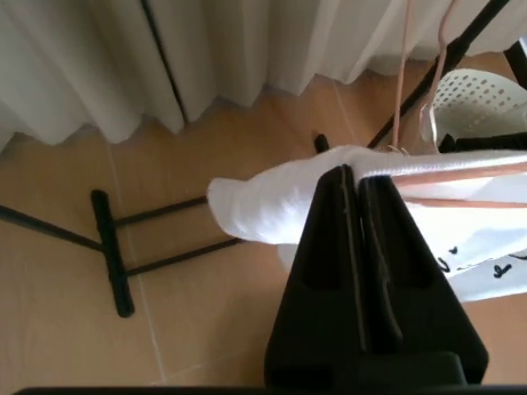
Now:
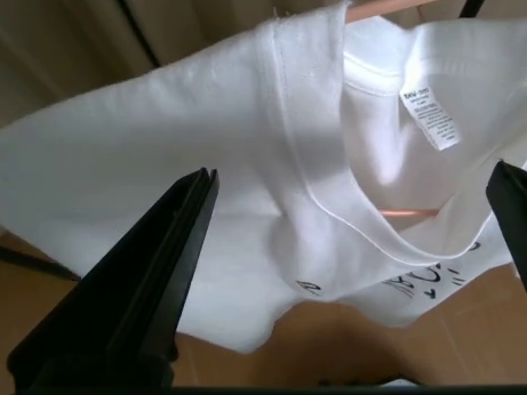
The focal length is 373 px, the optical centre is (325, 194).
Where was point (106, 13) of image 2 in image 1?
out of view
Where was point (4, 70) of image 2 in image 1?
out of view
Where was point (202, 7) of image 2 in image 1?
out of view
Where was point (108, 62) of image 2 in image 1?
out of view
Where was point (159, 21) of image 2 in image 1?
out of view
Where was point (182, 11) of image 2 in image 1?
out of view
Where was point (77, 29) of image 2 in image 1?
out of view
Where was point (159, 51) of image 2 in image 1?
out of view
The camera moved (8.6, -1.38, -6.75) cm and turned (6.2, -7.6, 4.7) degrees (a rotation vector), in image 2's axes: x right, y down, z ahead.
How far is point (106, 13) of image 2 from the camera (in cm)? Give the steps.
In image 1: out of view, so can't triangulate
Depth ≈ 65.6 cm
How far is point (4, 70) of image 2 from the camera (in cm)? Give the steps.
In image 1: out of view, so can't triangulate
Depth ≈ 68.0 cm
